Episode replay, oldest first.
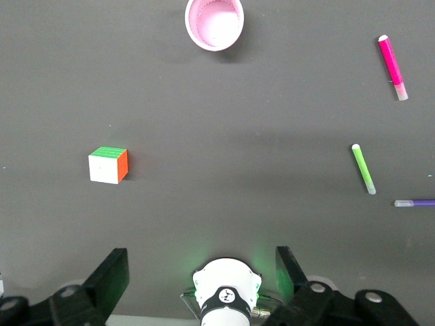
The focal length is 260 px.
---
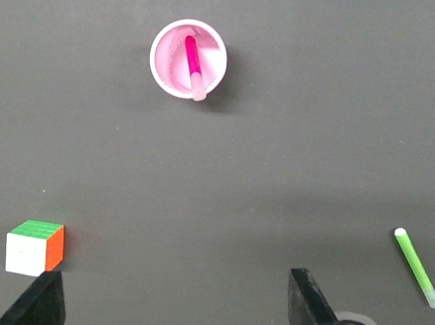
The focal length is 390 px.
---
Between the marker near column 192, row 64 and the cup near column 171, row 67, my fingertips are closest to the marker.
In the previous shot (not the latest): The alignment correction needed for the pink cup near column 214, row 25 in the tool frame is zero centimetres right and twenty-nine centimetres up.
